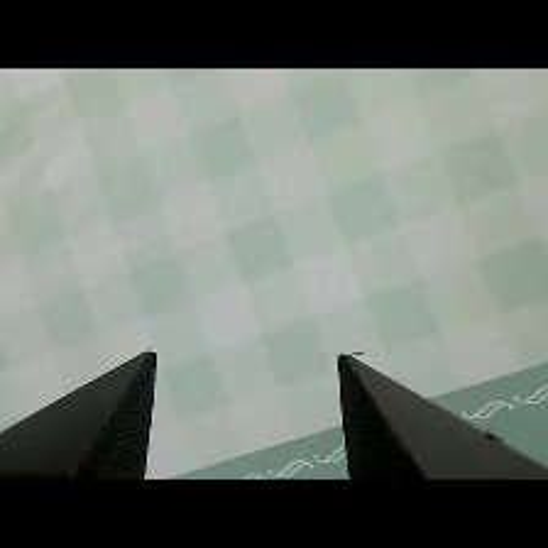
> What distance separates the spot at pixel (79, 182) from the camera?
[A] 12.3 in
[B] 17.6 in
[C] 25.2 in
[B]
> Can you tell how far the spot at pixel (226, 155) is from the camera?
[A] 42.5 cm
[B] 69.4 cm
[A]
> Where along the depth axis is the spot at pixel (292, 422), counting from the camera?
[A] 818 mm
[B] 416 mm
[B]
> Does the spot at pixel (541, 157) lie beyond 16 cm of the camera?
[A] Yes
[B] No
[A]
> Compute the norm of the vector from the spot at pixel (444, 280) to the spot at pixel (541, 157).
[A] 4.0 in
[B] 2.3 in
[A]
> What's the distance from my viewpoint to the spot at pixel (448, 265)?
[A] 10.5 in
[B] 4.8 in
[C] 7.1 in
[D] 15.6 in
[D]
